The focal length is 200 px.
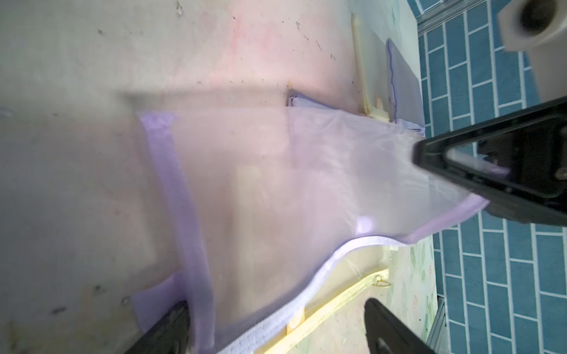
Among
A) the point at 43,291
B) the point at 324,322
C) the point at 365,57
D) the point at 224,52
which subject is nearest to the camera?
the point at 43,291

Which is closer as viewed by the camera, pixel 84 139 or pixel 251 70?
pixel 84 139

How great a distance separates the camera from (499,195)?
0.116m

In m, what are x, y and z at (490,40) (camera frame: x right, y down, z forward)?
(0.519, -0.339, 0.485)

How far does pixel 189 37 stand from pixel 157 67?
2.5 cm

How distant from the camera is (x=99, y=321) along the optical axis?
75 mm

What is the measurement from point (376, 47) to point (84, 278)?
37.6 cm

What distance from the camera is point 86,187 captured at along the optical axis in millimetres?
75

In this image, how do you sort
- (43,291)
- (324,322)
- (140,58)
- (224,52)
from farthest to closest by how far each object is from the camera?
1. (324,322)
2. (224,52)
3. (140,58)
4. (43,291)

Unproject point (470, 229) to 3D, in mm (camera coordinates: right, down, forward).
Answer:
(509, 98, 522)

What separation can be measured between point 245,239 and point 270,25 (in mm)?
142

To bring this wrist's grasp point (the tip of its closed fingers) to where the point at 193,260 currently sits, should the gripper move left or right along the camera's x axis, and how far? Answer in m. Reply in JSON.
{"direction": "left", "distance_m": 0.042}

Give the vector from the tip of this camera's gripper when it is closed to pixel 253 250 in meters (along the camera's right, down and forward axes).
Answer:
(-0.015, -0.014, 0.029)

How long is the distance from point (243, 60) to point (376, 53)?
0.254 metres

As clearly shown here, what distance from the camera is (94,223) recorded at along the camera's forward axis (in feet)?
0.248

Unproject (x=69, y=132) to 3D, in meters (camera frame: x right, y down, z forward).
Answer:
(-0.076, -0.020, 0.072)

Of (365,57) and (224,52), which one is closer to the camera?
(224,52)

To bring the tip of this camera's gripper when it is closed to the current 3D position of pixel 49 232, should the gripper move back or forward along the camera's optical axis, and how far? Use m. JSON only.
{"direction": "back", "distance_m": 0.027}

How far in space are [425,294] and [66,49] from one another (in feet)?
2.033

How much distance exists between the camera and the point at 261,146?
131mm

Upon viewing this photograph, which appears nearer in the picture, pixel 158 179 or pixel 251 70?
pixel 158 179

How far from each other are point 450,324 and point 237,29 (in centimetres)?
83.0

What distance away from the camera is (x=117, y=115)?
0.268ft

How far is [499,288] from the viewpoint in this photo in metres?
0.494

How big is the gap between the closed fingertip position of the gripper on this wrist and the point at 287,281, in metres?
0.050

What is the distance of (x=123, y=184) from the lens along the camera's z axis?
0.082 metres

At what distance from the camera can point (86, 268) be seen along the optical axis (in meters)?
0.074
